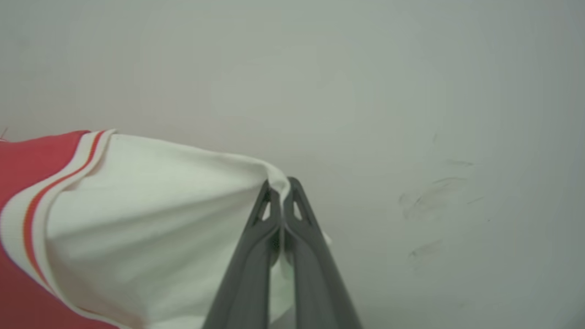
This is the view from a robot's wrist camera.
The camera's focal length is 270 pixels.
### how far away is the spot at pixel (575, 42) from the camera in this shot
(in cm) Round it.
28

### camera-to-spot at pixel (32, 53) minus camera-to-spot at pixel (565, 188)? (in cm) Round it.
-16

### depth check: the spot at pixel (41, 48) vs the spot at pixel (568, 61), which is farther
spot at pixel (568, 61)

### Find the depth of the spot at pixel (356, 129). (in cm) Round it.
29

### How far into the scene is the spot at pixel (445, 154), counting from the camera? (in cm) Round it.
32

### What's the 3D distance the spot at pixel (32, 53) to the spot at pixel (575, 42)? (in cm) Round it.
53

